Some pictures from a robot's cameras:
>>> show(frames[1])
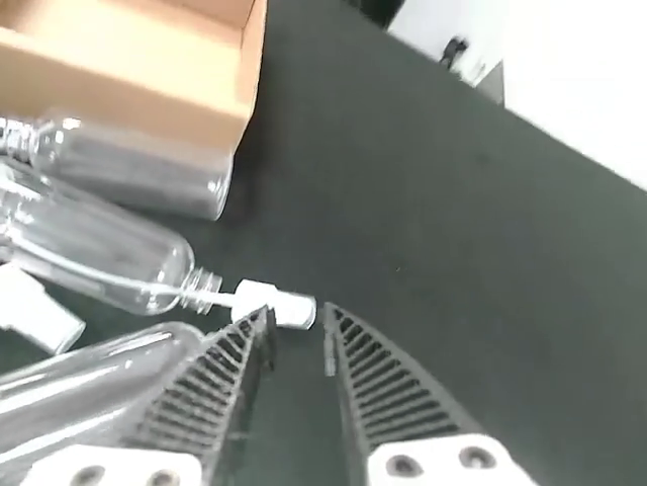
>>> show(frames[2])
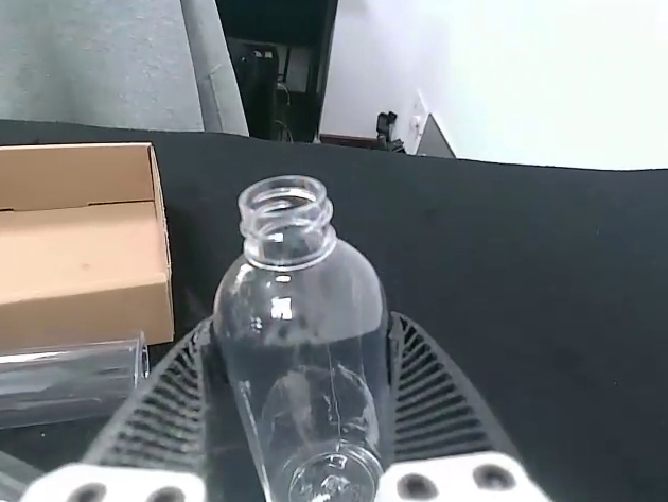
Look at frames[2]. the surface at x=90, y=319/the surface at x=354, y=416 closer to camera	The surface at x=354, y=416.
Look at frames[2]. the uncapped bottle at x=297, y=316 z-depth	109 mm.
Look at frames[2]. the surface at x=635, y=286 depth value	364 mm.
